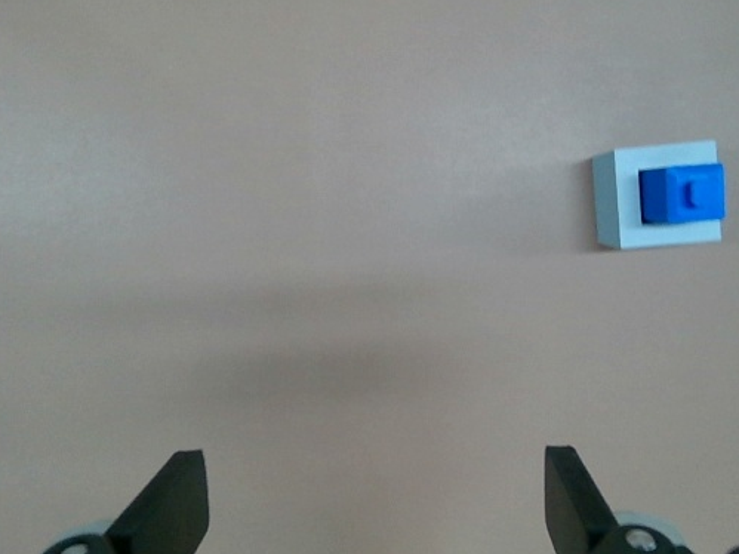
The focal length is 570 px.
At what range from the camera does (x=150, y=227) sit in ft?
2.103

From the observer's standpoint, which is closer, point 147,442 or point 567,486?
point 567,486

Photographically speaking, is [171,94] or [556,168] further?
[171,94]

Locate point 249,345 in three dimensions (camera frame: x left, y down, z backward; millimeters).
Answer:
(130, 75, -644)

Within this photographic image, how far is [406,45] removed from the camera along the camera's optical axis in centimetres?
58.0

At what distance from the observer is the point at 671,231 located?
494mm

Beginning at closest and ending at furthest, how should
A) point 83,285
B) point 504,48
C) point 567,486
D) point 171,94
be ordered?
point 567,486, point 504,48, point 171,94, point 83,285

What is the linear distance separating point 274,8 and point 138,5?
0.484ft

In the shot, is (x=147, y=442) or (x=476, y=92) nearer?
(x=476, y=92)

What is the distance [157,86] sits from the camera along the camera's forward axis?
24.39 inches

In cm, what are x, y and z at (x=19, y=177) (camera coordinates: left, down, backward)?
(38.4, -11.1, -65.3)

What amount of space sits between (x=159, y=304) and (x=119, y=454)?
18.1 centimetres

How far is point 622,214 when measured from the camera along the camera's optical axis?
49.9 cm

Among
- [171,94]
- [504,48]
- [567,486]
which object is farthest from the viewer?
[171,94]

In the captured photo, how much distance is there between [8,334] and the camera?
678 millimetres

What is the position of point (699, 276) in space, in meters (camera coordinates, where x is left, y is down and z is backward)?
(-0.348, 0.000, -0.573)

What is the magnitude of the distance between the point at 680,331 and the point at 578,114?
0.254 m

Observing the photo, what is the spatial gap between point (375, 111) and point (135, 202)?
0.918 feet

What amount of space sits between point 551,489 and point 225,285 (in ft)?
1.781

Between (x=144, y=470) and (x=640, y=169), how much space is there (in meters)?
0.619

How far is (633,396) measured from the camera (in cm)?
59.7

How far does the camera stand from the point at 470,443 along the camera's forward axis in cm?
62.7

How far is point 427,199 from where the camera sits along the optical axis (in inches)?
23.55
